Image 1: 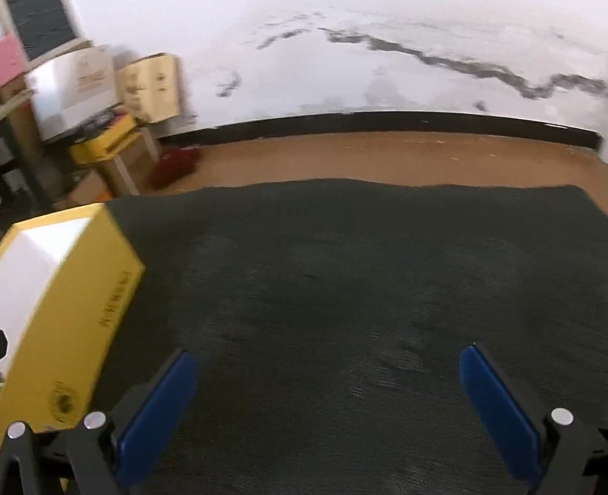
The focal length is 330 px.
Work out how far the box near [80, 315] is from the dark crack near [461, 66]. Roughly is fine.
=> Around 159 cm, point to point.
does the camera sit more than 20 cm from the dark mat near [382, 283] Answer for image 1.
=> yes
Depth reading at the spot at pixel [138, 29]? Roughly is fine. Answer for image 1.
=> Estimated at 126 cm.
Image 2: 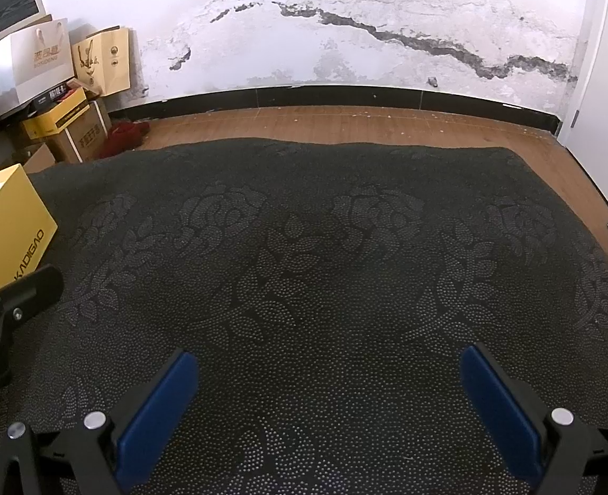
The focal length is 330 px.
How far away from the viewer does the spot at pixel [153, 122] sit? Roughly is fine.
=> Depth: 158 cm.
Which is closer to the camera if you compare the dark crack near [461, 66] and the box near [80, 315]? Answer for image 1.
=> Should be the box.
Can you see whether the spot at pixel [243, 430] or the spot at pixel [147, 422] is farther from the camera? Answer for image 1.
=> The spot at pixel [243, 430], I'd say.
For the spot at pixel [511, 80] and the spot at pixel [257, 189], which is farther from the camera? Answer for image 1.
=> The spot at pixel [511, 80] is the farther one.
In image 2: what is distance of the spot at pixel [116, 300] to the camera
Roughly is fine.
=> 27 cm from the camera.
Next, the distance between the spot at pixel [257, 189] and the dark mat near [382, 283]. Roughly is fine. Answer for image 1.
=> About 24 cm apart.
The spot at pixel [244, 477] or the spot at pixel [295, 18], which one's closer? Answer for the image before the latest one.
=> Should be the spot at pixel [244, 477].
